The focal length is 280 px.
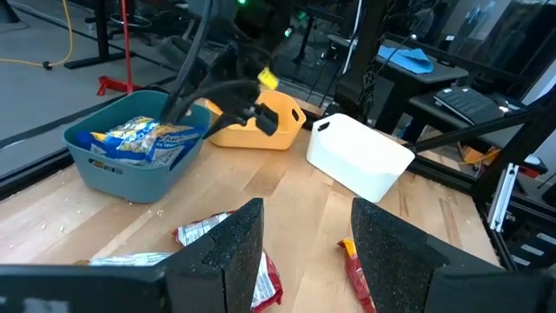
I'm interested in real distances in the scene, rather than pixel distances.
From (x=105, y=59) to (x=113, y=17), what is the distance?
2.524 feet

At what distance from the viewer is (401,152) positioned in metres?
0.591

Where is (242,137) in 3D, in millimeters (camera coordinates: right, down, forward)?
(-77, -44, 574)

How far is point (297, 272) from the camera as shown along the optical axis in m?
0.388

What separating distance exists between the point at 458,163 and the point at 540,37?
10.326 feet

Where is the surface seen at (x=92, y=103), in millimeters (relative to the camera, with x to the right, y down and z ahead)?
(-1419, -426, 2103)

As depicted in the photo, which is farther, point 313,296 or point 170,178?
point 170,178

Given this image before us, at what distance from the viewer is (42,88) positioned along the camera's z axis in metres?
2.089

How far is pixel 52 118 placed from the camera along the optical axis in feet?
5.992

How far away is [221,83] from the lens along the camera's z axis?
35.0cm

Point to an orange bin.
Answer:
[257,133]

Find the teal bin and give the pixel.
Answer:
[114, 169]

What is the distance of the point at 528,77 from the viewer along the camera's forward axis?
2.946m

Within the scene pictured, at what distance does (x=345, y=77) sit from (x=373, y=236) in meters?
0.614

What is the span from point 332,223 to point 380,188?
0.126 metres

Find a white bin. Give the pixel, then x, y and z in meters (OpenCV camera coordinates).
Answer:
(360, 156), at (0.156, -0.005, 0.548)

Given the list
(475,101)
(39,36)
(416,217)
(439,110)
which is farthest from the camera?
(39,36)

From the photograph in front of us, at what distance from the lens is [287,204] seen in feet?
1.627

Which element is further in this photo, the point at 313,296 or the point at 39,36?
the point at 39,36

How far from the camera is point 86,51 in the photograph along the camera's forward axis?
9.174ft
